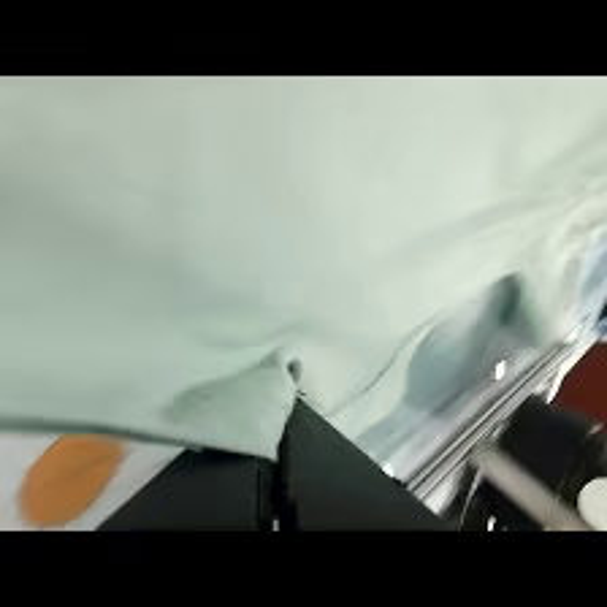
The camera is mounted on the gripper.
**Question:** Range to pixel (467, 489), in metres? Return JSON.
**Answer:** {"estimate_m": 0.664}

